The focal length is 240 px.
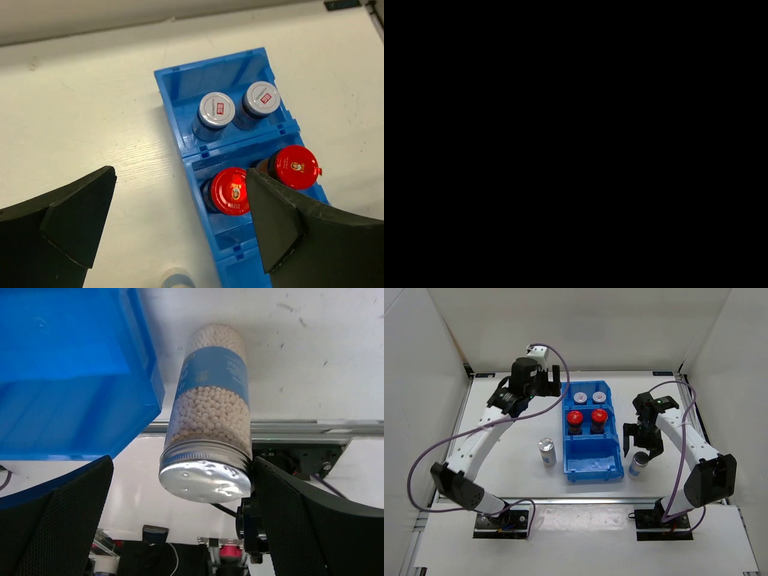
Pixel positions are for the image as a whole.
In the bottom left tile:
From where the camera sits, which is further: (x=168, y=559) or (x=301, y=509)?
(x=168, y=559)

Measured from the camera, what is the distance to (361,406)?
0.27 meters

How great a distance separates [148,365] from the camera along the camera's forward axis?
0.690ft

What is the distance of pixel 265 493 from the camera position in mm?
123

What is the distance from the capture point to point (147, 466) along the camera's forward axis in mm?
416

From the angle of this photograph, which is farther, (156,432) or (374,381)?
(156,432)

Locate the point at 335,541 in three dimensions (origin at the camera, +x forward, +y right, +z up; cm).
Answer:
(6.4, 3.9, -2.9)

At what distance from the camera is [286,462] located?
0.33m

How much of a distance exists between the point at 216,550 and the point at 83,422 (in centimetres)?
68.6

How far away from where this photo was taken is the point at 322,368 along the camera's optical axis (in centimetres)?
24.0

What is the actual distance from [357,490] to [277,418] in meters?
0.26

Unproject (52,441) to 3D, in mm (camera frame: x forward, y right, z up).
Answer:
(222, -133, -6)

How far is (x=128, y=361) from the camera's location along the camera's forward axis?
7.57 inches

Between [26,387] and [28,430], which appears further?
[26,387]

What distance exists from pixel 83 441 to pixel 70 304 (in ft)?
0.41

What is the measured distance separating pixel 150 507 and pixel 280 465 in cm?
36.0

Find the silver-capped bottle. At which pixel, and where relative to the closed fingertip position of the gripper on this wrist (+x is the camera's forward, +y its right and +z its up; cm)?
[209, 407], offset (-0.3, 1.7, 3.4)

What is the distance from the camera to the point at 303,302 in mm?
194
